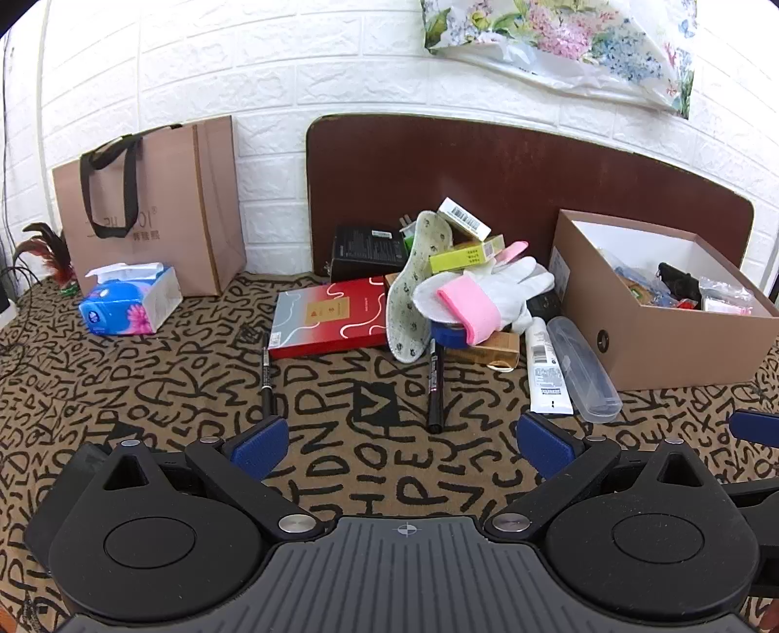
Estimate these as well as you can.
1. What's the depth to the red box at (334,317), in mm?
approx. 407 mm
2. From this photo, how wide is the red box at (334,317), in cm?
approx. 13.2 cm
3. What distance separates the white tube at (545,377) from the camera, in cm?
approx. 36.4 cm
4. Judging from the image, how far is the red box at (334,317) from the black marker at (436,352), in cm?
approx. 12.2 cm
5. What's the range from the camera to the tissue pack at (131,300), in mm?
approx. 376 mm
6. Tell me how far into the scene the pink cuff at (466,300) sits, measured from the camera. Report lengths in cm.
approx. 37.5 cm
